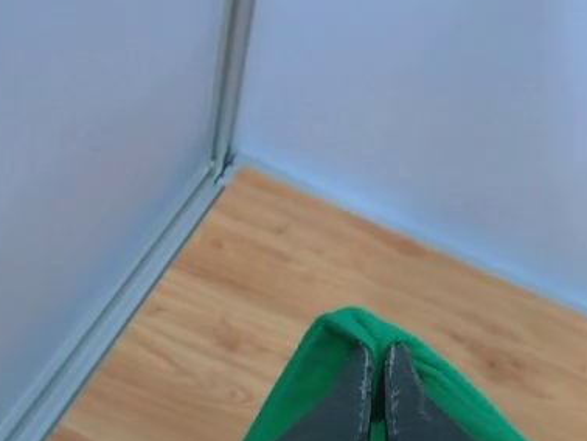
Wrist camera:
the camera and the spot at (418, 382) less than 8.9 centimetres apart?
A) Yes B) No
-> B)
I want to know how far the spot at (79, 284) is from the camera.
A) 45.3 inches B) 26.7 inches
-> B)
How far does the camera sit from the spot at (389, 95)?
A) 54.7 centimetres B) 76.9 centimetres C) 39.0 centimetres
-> B)
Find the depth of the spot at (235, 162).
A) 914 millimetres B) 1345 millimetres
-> A)
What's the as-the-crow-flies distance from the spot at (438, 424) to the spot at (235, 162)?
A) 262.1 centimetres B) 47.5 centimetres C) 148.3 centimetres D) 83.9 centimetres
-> D)
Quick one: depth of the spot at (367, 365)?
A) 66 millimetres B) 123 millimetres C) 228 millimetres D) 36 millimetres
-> B)
